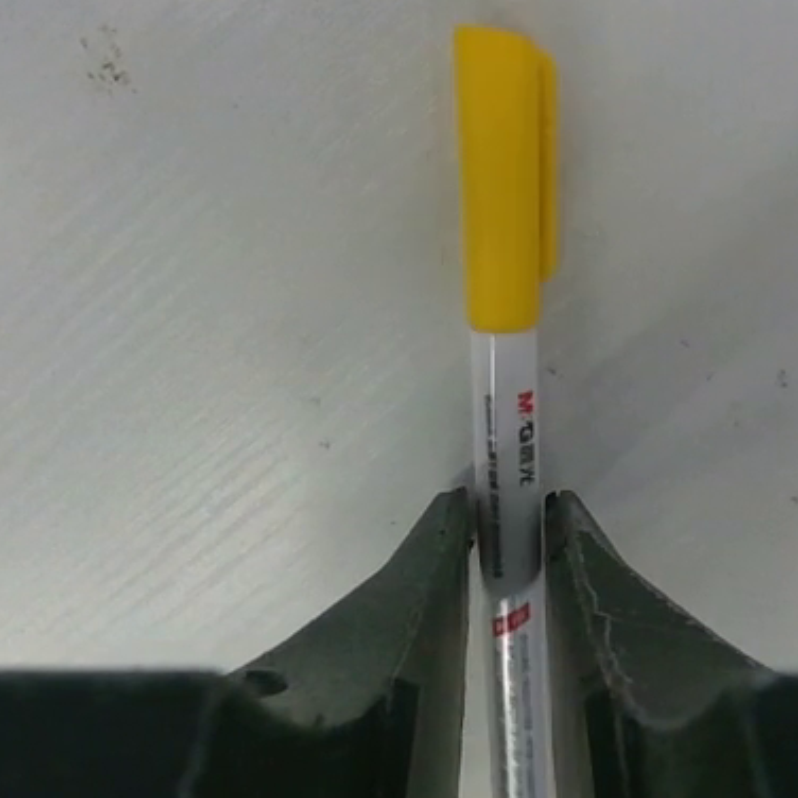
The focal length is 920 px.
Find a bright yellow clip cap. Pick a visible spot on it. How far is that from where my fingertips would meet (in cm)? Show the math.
Where the fingertips would meet: pixel (507, 507), depth ≈ 15.0 cm
Bright yellow clip cap: pixel (506, 200), depth ≈ 12.8 cm
Ahead = object depth − fingertip depth = 12.8 − 15.0 = -2.2 cm
Right of the fingertips ≈ 0.0 cm
Down from the fingertips ≈ -4.5 cm
Straight-line distance = √(ahead² + right² + down²) = √((-2.2)² + 0.0² + (-4.5)²) = 5.0 cm
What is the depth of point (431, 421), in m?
0.146
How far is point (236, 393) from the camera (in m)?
0.141
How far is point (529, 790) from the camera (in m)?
0.163
